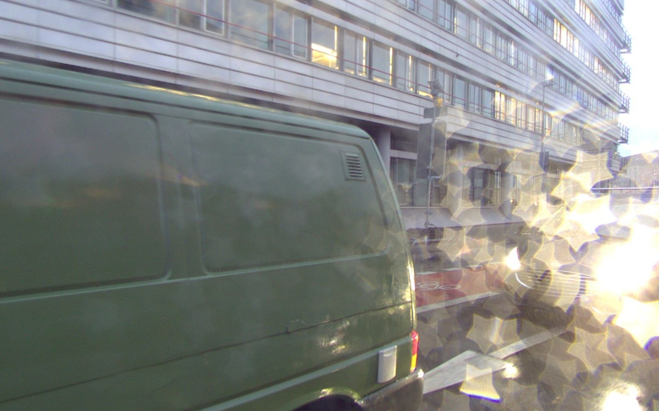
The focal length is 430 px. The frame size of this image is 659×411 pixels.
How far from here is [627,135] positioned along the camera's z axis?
151 ft

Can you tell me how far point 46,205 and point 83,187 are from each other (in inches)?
6.4

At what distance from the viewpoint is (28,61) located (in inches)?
47.5

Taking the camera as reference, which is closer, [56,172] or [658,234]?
[56,172]

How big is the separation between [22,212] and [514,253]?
19.2 feet

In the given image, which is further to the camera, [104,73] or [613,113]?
[613,113]

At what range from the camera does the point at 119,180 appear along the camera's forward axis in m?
1.20

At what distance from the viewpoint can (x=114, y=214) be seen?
3.87 feet

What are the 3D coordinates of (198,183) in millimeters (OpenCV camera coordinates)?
(-407, -67, 1322)

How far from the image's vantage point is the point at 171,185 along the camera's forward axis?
4.20ft

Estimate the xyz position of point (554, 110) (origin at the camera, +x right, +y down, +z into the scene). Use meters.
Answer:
(15.23, -6.22, 28.92)

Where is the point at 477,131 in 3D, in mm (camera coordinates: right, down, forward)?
(7462, -3576, 21495)

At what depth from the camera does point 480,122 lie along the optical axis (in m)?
21.6

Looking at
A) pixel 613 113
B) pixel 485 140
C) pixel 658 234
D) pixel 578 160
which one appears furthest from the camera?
pixel 613 113

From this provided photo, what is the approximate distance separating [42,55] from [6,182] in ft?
1.25

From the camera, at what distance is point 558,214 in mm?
6632

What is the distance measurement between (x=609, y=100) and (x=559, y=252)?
142ft

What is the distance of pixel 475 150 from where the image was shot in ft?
79.3

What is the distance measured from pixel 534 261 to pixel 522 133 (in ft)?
73.0

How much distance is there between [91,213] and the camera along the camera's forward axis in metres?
1.12

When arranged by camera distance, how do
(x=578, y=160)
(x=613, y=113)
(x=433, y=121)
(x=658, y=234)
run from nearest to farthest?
(x=658, y=234) < (x=433, y=121) < (x=578, y=160) < (x=613, y=113)

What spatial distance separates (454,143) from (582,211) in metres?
14.7

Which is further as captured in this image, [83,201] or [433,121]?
[433,121]
